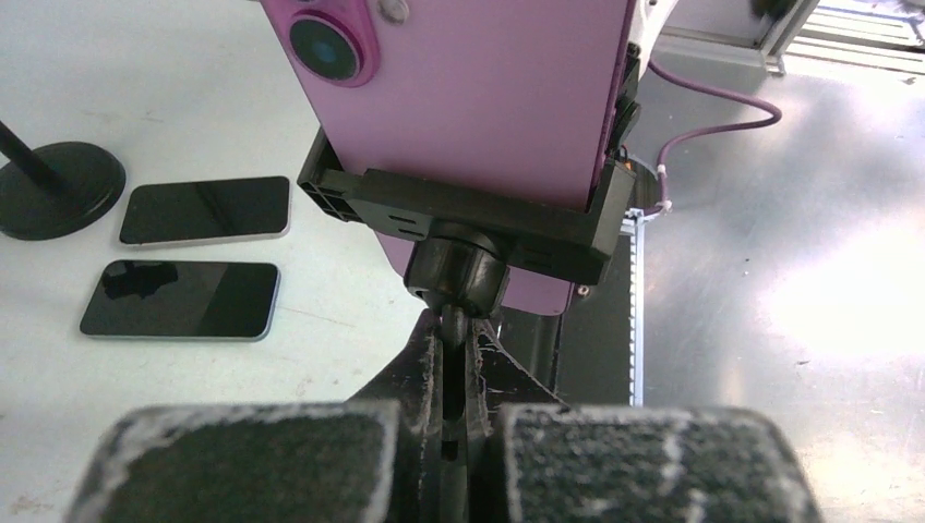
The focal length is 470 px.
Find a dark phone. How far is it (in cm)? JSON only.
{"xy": [181, 300], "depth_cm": 38.6}
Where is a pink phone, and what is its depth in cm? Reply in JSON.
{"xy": [460, 89], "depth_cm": 9.4}
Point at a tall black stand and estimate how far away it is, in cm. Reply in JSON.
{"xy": [62, 180], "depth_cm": 43.4}
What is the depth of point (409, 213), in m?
0.12
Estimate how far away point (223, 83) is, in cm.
54.1
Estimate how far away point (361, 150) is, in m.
0.12
